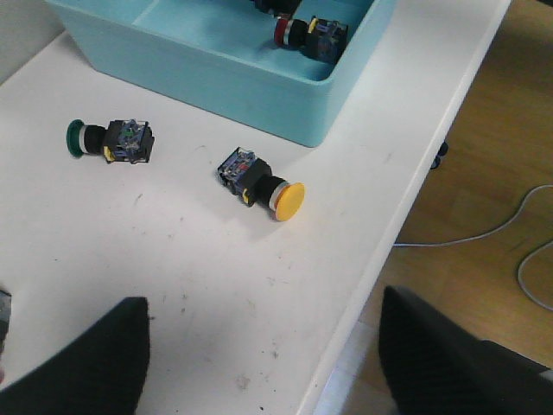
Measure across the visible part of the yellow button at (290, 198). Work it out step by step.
Physical span ≈ 3.7 cm
Edges: (280, 220), (299, 182)
Span in the image = √((299 - 280)² + (220 - 182)²) = 42 px
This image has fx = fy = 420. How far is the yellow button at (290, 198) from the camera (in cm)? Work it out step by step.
Depth = focal length × physical span / span in the image = 420 × 3.7 / 42 = 37.0 cm
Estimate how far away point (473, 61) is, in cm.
46.7
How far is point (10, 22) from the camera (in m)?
0.468
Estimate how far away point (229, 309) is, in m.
0.347
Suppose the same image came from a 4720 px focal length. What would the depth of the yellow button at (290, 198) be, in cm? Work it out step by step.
Depth = focal length × physical span / span in the image = 4720 × 3.7 / 42 = 415.8 cm
